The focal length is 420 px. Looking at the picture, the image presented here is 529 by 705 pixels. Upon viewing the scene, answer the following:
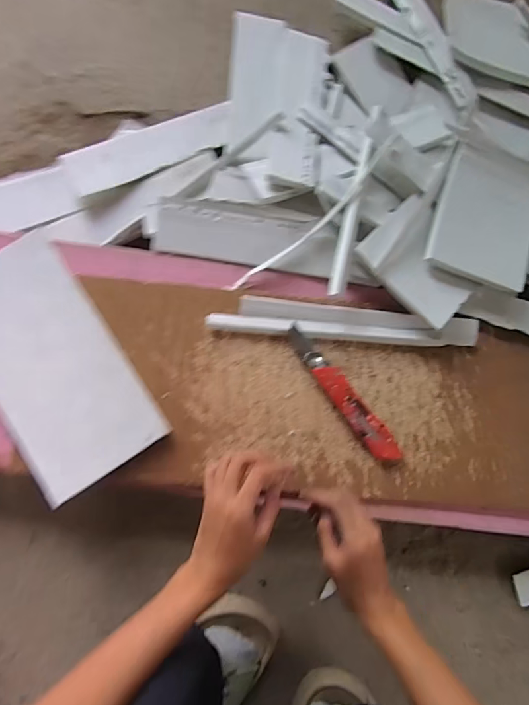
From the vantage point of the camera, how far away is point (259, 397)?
0.482m

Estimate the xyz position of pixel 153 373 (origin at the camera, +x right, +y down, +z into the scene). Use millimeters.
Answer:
(-123, 26, 477)

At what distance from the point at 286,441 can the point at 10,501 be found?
330mm

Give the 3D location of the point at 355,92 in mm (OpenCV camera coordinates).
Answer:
(130, -364, 612)

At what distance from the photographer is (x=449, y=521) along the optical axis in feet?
1.531

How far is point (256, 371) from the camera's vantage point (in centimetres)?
48.8

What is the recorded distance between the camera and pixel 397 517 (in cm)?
46.4

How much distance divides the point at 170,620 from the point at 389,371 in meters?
0.334

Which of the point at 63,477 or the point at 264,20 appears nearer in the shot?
the point at 63,477

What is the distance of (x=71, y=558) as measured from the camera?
1.636 ft

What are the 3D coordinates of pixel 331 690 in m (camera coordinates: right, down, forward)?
(0.078, 0.387, 0.466)

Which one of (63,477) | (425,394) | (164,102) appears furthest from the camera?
(164,102)

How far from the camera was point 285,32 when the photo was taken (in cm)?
61.9

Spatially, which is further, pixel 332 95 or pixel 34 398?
pixel 332 95

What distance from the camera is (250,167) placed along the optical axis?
1.737ft

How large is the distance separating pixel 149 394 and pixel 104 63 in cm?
48.2

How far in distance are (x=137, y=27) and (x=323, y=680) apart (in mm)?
885

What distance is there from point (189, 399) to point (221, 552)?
0.171m

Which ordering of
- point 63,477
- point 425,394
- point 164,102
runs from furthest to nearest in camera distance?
point 164,102 → point 425,394 → point 63,477

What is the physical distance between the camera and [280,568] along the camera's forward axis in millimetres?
510

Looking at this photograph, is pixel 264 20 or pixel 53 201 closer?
pixel 53 201

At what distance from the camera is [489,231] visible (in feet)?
1.640

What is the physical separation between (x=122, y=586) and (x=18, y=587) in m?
0.119
